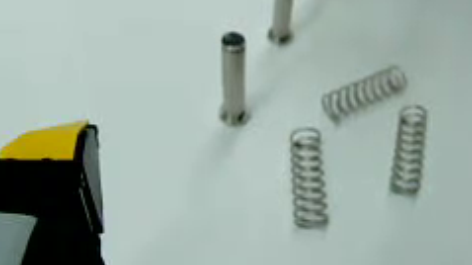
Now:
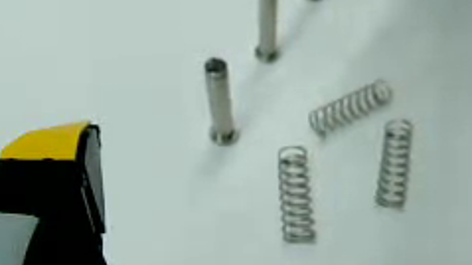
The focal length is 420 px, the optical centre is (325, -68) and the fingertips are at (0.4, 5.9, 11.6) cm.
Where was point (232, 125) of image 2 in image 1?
[243, 105]
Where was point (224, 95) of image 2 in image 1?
[239, 72]
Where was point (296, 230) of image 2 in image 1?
[307, 214]
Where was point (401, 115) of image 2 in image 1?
[416, 102]
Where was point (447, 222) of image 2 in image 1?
[455, 214]
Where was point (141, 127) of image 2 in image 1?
[149, 110]
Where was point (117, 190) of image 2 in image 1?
[118, 182]
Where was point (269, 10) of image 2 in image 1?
out of view
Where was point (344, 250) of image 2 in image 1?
[355, 236]
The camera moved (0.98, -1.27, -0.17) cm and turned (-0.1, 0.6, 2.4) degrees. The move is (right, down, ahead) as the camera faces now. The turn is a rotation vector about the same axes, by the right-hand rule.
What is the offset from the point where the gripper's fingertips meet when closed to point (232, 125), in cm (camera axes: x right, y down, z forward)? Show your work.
In image 1: (243, 105)
Lens distortion: too large to triangulate
Depth by eye ≈ 21.1 cm
Right of the camera ≈ -5.2 cm
Down from the camera ≈ 10.7 cm
From the fingertips = (right, down, depth) - fingertips = (-5.2, 10.7, 21.1) - (0.4, 5.9, 11.6) = (-5.6, 4.8, 9.5) cm
Between the fingers? no
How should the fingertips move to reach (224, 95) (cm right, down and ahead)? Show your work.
In image 1: (239, 72)
Lens distortion: too large to triangulate
Depth by eye ≈ 19.3 cm
Right of the camera ≈ -5.0 cm
Down from the camera ≈ 8.1 cm
From the fingertips = (right, down, depth) - fingertips = (-5.0, 8.1, 19.3) - (0.4, 5.9, 11.6) = (-5.4, 2.2, 7.7) cm
Between the fingers? no
